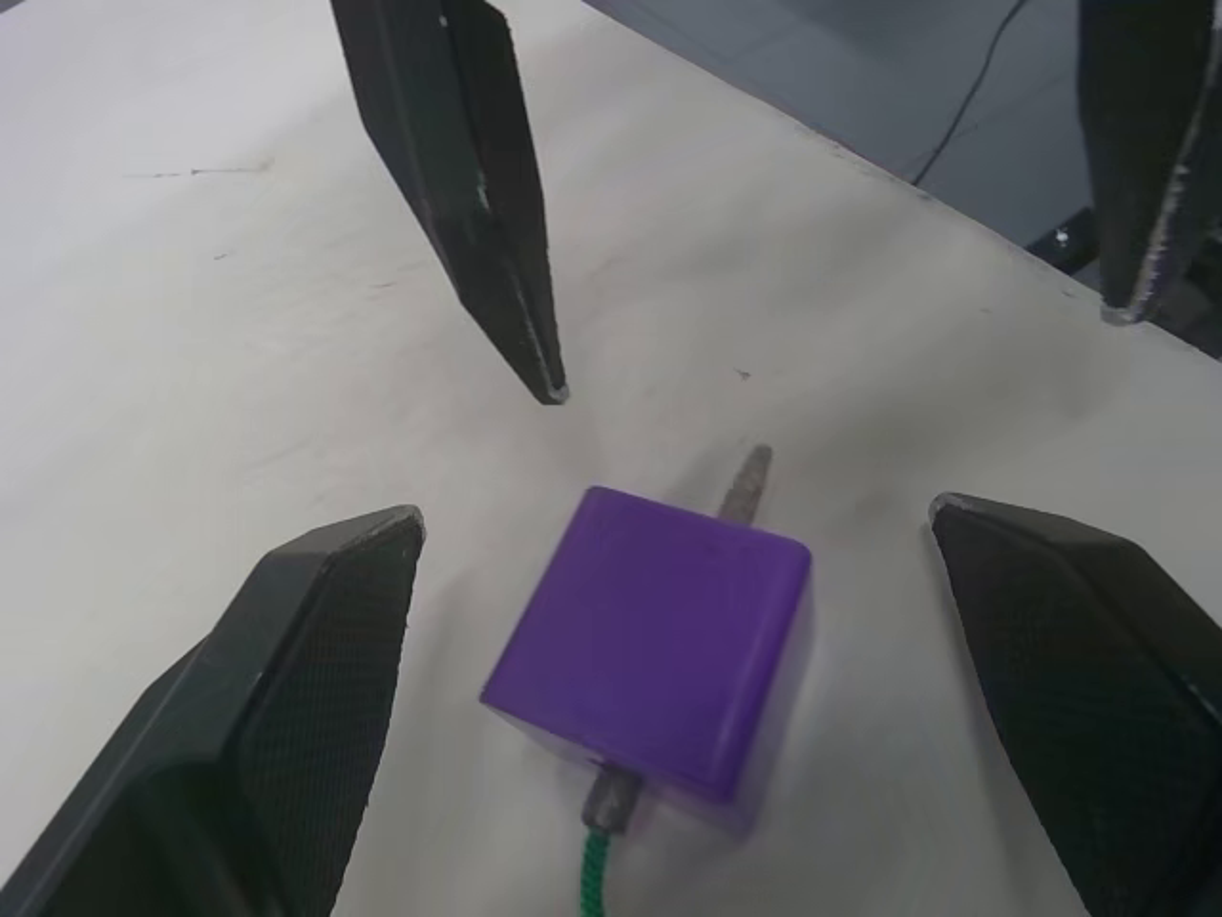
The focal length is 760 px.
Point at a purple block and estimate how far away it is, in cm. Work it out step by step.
Position in the image: (659, 652)
Endpoints: (602, 761), (695, 512)
Size in the image = sqrt((695 - 602)**2 + (761 - 512)**2) = 266 px
Physical size ~ 3.0 cm
Depth = focal length * physical size / size in the image = 760 * 3.0 / 266 = 8.6 cm
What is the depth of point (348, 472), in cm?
14.2
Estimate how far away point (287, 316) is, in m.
0.174
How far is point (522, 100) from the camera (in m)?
0.084
